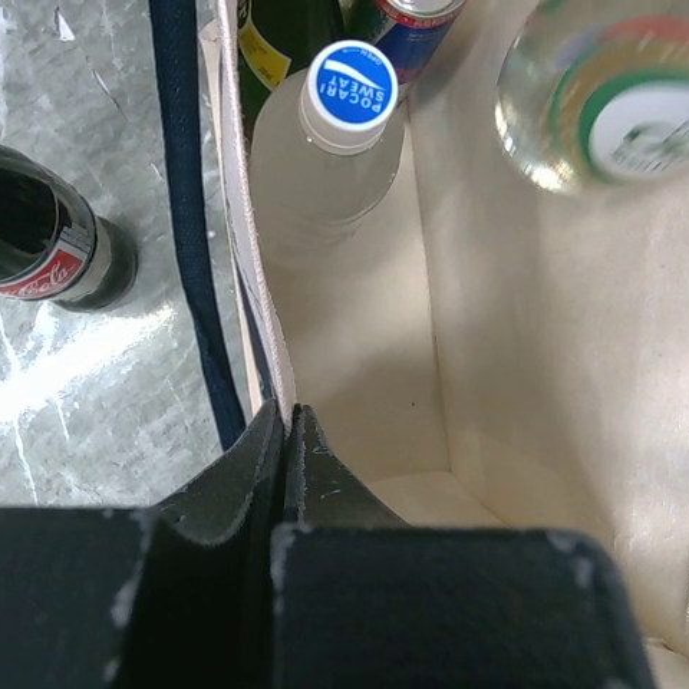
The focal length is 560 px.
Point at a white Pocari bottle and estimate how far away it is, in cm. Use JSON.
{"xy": [327, 132], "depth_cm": 18.0}
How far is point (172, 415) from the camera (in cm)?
37.4
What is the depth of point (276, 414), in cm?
13.2
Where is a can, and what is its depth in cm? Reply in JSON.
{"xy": [408, 29], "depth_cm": 26.6}
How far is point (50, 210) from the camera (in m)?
0.220
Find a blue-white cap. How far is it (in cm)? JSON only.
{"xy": [350, 86], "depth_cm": 17.6}
